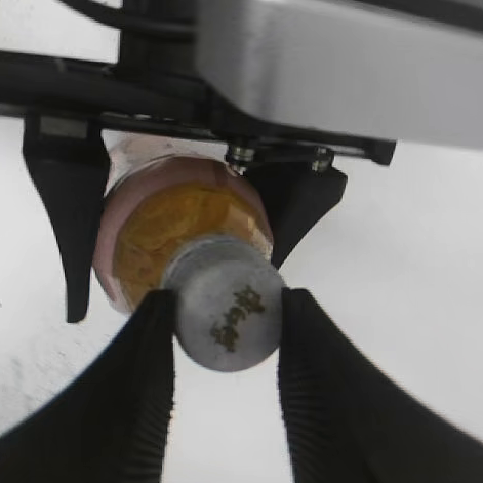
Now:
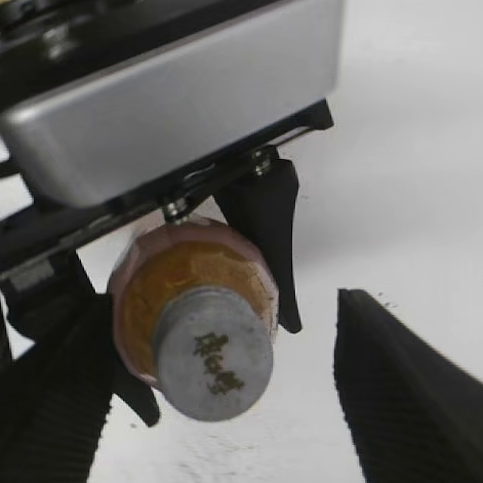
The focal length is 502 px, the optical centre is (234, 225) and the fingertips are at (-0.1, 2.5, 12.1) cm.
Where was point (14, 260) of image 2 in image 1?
[52, 102]
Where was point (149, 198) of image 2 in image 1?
[220, 129]
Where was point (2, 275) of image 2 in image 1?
[31, 107]
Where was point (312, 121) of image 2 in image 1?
[372, 150]
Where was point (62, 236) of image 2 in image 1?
[109, 110]
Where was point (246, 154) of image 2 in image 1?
[314, 146]
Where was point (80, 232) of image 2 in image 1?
[126, 117]
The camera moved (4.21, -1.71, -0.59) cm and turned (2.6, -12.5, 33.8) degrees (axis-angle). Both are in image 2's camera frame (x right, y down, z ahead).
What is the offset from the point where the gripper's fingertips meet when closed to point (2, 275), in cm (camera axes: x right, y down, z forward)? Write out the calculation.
In image 1: (31, 107)
Lens distortion: small
Without the rotation = (31, 107) rotated by (-2.6, 12.5, -33.8) degrees = (123, 230)
Parallax in x = 123 - 2 = 121 px
Pixels from centre = 123 - 234 = -111 px
Depth = (focal length * move right - pixels from centre * move ahead) / parallax = (502 * 4.21 - (-111) * (-0.59)) / 121 = (2113.42 - 65.49) / 121 = 2047.93 / 121 = 16.9 cm
Right of the camera = (x - centre x) * depth / focal length = (2 - 234) * 16.9 / 502 = -7.8 cm
Down from the camera = (y - centre y) * depth / focal length = (275 - 225) * 16.9 / 502 = 1.7 cm
From the fingertips = (right, down, depth) - fingertips = (-7.8, 1.7, 16.9) - (-0.1, 2.5, 12.1) = (-7.7, -0.8, 4.8) cm
Between the fingers? no
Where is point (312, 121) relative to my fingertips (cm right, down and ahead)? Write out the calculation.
In image 1: (372, 150)
Lens distortion: small
Without the rotation = (372, 150) rotated by (-2.6, 12.5, -33.8) degrees = (425, 66)
Parallax in x = 425 - 312 = 113 px
Pixels from centre = 425 - 234 = 191 px
Depth = (focal length * move right - pixels from centre * move ahead) / parallax = (502 * 4.21 - 191 * (-0.59)) / 113 = (2113.42 - (-112.69)) / 113 = 2226.11 / 113 = 19.7 cm
Right of the camera = (x - centre x) * depth / focal length = (312 - 234) * 19.7 / 502 = 3.1 cm
Down from the camera = (y - centre y) * depth / focal length = (121 - 225) * 19.7 / 502 = -4.1 cm
From the fingertips = (right, down, depth) - fingertips = (3.1, -4.1, 19.7) - (-0.1, 2.5, 12.1) = (3.2, -6.6, 7.6) cm
Between the fingers? no
